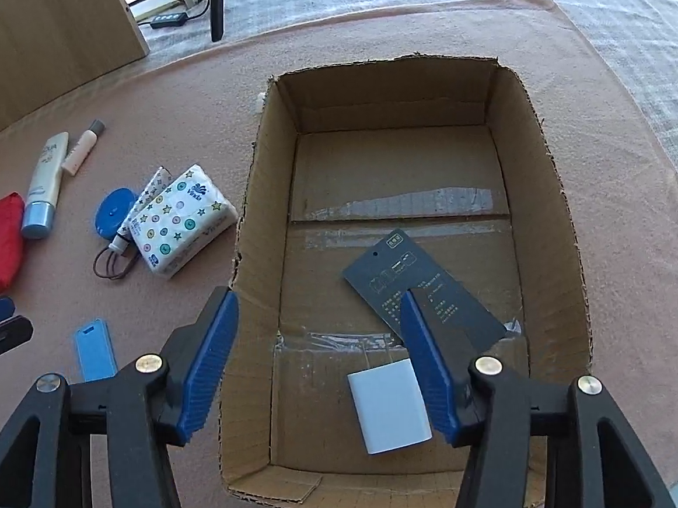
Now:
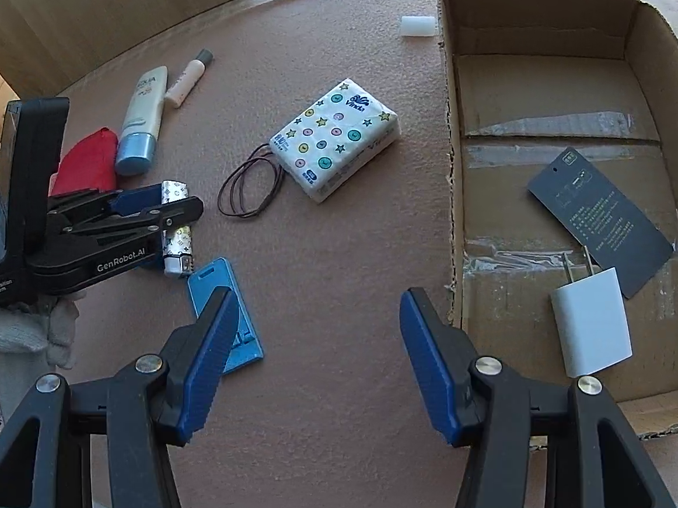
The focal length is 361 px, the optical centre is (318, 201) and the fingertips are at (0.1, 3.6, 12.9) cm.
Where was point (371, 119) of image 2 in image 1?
[205, 208]
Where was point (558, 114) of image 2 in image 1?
[391, 194]
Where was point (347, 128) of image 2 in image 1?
[185, 217]
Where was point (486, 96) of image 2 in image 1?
[319, 179]
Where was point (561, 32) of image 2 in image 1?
[407, 106]
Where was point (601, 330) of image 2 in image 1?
[393, 415]
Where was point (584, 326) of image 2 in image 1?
[372, 411]
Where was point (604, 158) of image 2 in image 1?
[437, 238]
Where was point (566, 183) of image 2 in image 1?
[385, 268]
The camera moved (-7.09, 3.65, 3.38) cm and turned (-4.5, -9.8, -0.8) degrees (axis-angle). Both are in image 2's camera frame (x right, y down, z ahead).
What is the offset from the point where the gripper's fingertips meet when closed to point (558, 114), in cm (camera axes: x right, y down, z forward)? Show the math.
Same point in image 1: (391, 194)
Lens distortion: too large to triangulate
Depth ≈ 20.0 cm
Right of the camera ≈ 16.3 cm
Down from the camera ≈ -5.9 cm
From the fingertips = (right, down, depth) - fingertips = (16.3, -5.9, 20.0) - (0.1, 3.6, 12.9) = (16.2, -9.5, 7.1) cm
If I closed now, would that point be between the fingertips? no
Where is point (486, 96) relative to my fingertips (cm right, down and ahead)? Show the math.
Same point in image 1: (319, 179)
Lens distortion: too large to triangulate
Depth ≈ 22.4 cm
Right of the camera ≈ 11.7 cm
Down from the camera ≈ -7.3 cm
From the fingertips = (right, down, depth) - fingertips = (11.7, -7.3, 22.4) - (0.1, 3.6, 12.9) = (11.6, -10.9, 9.5) cm
If I closed now, would that point be between the fingertips? no
